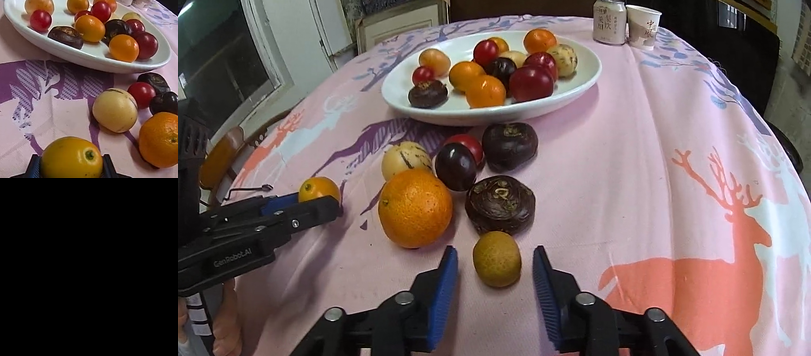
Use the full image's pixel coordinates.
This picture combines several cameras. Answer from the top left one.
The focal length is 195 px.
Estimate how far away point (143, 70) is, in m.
0.20
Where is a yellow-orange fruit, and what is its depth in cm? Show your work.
Location: (71, 165)
Opposite edges: (40, 166), (102, 166)
Apparent span = 102 - 40 = 62 px
Actual span: about 3.5 cm
Distance from the camera = focal length * actual span / apparent span = 195 * 3.5 / 62 = 11.0 cm
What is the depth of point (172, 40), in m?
0.37
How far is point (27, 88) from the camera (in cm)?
18.6
